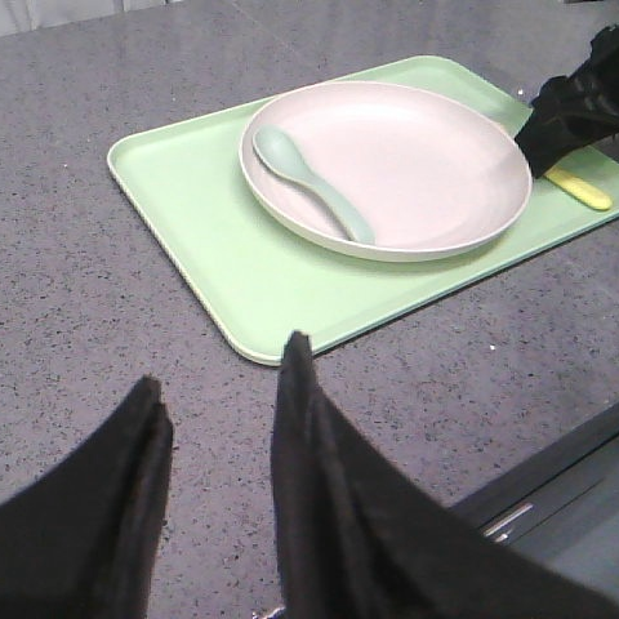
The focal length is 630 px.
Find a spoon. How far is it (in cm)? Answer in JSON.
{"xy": [276, 148], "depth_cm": 52.1}
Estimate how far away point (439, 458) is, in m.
0.35
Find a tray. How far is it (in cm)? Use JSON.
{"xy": [262, 280], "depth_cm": 43.9}
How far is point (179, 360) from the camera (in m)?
0.39
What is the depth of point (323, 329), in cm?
40.9
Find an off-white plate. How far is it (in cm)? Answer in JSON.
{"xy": [436, 177], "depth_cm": 52.2}
